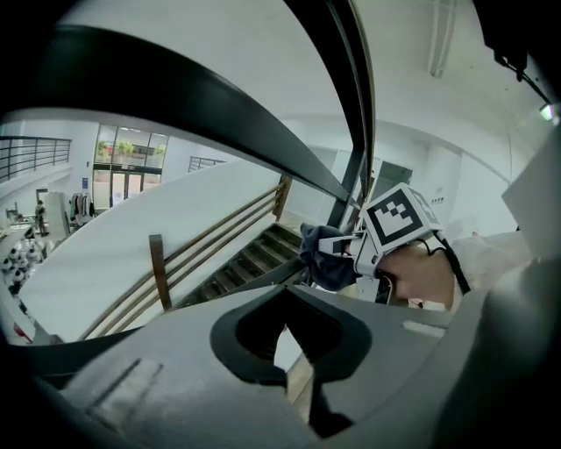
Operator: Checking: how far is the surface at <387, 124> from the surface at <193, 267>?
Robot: ~3.31 m
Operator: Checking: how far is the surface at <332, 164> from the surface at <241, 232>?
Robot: ~3.29 m
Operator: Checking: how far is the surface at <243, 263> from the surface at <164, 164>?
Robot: ~6.58 m
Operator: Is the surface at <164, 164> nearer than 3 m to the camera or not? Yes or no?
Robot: no
